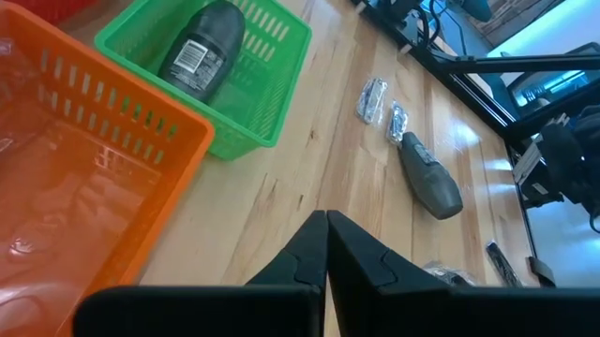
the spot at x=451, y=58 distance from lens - 54.5 cm
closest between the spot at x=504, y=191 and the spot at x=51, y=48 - the spot at x=51, y=48
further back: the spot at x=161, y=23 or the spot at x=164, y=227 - the spot at x=161, y=23
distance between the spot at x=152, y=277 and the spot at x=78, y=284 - 3.5 cm
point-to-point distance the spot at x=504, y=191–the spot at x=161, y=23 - 55.9 cm
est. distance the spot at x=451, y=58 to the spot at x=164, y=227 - 55.8 cm
